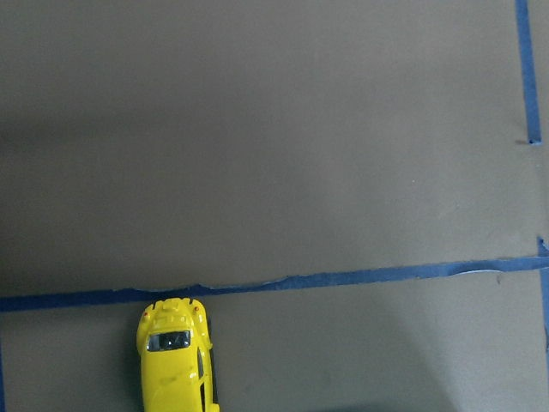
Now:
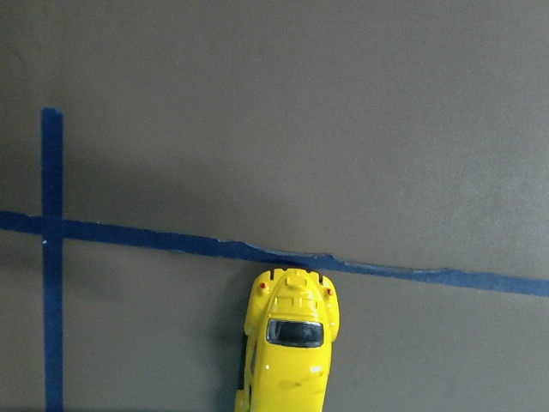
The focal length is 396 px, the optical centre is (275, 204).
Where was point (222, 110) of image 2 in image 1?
[100, 197]
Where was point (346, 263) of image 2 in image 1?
[212, 288]
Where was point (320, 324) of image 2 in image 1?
[187, 331]
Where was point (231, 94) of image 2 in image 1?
[104, 186]
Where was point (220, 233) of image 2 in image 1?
[114, 285]
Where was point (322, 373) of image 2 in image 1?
[192, 367]
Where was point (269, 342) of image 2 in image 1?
[149, 351]
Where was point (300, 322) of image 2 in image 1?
[172, 332]
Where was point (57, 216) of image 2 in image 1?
out of view
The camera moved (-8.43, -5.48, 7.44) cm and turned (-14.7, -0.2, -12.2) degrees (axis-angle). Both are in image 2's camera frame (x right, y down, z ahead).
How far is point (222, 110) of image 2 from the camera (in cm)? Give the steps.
Same point in image 1: (100, 197)
Lens distortion: small
Without the rotation = (100, 197) rotated by (14.7, 0.2, 12.2) degrees = (110, 54)
Disparity in x = 110 − 222 = -112 px
Pixels from centre = 110 − 275 = -165 px
Depth = (focal length × move right − pixels from centre × move ahead) ÷ disparity = (396 × (-8.43) − (-165) × 7.44) ÷ (-112) = (-3338.28 − (-1227.6)) ÷ (-112) = -2110.68 ÷ (-112) = 18.8 cm
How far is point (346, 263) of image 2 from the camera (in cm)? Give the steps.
Same point in image 1: (212, 288)
Lens distortion: small
Without the rotation = (212, 288) rotated by (14.7, 0.2, 12.2) degrees = (209, 171)
Disparity in x = 209 − 346 = -137 px
Pixels from centre = 209 − 275 = -66 px
Depth = (focal length × move right − pixels from centre × move ahead) ÷ disparity = (396 × (-8.43) − (-66) × 7.44) ÷ (-137) = (-3338.28 − (-491.04)) ÷ (-137) = -2847.24 ÷ (-137) = 20.8 cm
